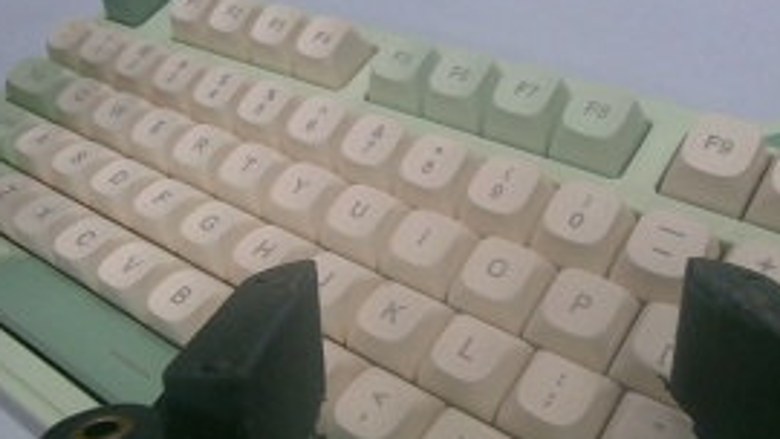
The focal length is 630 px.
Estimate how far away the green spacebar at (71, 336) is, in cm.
14.3
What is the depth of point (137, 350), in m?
0.136
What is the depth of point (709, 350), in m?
0.086
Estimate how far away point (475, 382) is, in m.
0.118
